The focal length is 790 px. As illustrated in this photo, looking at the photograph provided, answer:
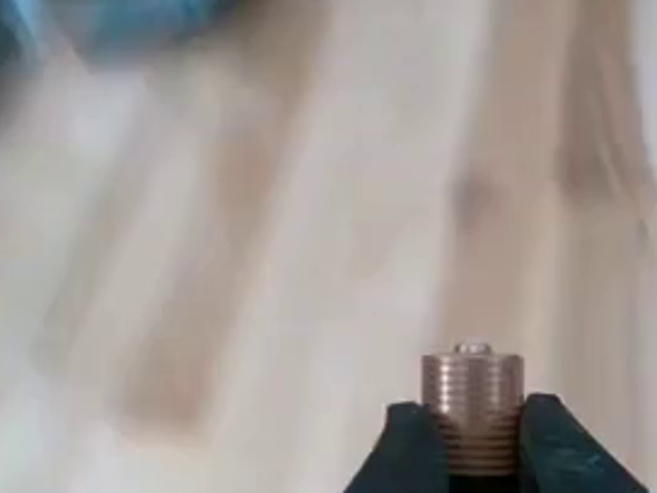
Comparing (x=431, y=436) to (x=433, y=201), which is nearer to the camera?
(x=431, y=436)

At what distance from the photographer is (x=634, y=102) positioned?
1.126 feet

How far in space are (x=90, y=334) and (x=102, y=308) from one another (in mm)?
15

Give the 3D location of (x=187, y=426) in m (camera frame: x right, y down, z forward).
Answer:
(-0.056, 0.072, 0.309)

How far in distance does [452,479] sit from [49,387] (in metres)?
0.30

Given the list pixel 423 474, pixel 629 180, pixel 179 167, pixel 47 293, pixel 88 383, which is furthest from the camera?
pixel 179 167

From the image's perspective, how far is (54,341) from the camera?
366 mm

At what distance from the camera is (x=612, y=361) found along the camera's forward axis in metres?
0.27

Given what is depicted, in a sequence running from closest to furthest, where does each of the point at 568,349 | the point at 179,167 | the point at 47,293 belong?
the point at 568,349, the point at 47,293, the point at 179,167

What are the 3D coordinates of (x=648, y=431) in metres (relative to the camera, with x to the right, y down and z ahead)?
(0.105, 0.060, 0.246)

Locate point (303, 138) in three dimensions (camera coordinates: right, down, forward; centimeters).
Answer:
(-1.2, -5.4, 40.3)

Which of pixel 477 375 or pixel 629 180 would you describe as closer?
pixel 477 375

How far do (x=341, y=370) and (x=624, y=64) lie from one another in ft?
0.64

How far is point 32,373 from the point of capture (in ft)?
1.17

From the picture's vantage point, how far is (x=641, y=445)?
0.800 ft

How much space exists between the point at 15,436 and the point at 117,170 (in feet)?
0.53

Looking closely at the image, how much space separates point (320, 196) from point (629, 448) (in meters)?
0.18

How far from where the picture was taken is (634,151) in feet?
1.07

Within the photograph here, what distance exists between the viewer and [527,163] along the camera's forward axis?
13.42 inches

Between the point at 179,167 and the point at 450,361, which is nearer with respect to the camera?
the point at 450,361

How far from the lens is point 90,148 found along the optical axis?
0.46m

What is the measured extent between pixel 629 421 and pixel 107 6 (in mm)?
426

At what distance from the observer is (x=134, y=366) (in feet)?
1.11
